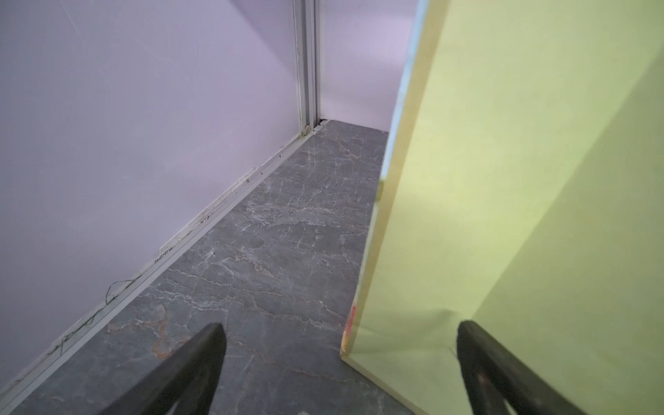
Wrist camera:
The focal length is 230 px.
Is the point at <263, 155> nearer the camera than the point at <142, 313> is? Return a boolean.
Answer: False
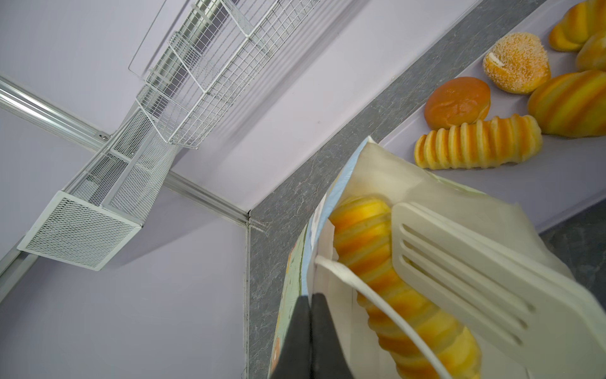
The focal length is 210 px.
Is the point at <519, 145> nearer the camera than the point at <179, 300> is? Return a boolean.
Answer: True
